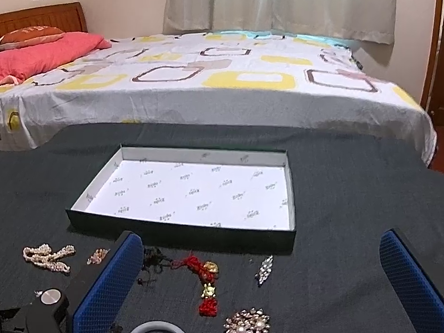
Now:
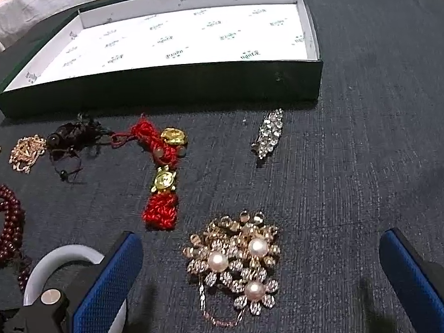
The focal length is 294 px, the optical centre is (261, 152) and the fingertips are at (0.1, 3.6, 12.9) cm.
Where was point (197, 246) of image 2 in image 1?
[230, 323]
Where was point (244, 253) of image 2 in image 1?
[253, 327]
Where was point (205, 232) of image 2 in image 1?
[233, 317]
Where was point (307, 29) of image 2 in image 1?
[290, 197]
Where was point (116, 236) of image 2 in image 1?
[182, 318]
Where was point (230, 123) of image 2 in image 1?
[242, 261]
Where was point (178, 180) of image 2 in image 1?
[216, 291]
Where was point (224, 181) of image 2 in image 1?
[241, 293]
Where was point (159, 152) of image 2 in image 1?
[204, 276]
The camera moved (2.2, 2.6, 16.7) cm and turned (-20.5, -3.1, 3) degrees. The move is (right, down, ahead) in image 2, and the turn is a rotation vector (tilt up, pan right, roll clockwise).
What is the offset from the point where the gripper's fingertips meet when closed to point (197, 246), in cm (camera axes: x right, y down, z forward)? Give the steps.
Match in image 1: (230, 323)
Lens distortion: noticeable, but triangulation still works here
Without the rotation = (230, 323) rotated by (20.5, 3.1, -3) degrees = (254, 203)
Shift in x = 254 − 197 = 57 px
Pixels from centre = 254 − 261 = -7 px
Depth = (focal length × move right − pixels from centre × move ahead) / shift = (294 × 2.2 − (-7) × 16.7) / 57 = (646.8 − (-116.9)) / 57 = 763.7 / 57 = 13.4 cm
Right of the camera ≈ -3.0 cm
Down from the camera ≈ 4.5 cm
From the fingertips = (right, down, depth) − fingertips = (-3.0, 4.5, 13.4) − (0.1, 3.6, 12.9) = (-3.1, 0.9, 0.5) cm
Would closing now pinch that exact spot? maybe
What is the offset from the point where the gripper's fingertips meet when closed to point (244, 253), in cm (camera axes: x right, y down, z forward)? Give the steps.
Match in image 1: (253, 327)
Lens distortion: too large to triangulate
Estimated depth ≈ 13.1 cm
Right of the camera ≈ -0.8 cm
Down from the camera ≈ 4.7 cm
From the fingertips = (right, down, depth) − fingertips = (-0.8, 4.7, 13.1) − (0.1, 3.6, 12.9) = (-0.9, 1.1, 0.2) cm
Would closing now pinch that exact spot? maybe
